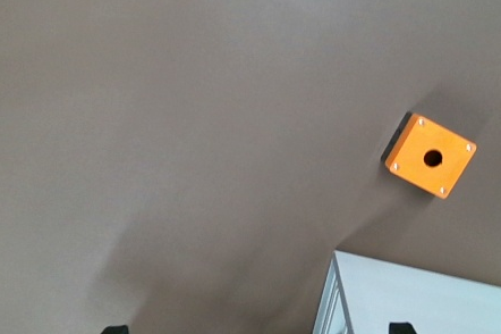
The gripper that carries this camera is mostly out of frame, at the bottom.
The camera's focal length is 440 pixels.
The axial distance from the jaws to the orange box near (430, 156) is 353 mm.
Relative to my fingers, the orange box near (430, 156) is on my right.
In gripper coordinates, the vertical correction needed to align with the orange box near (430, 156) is 38 mm up.
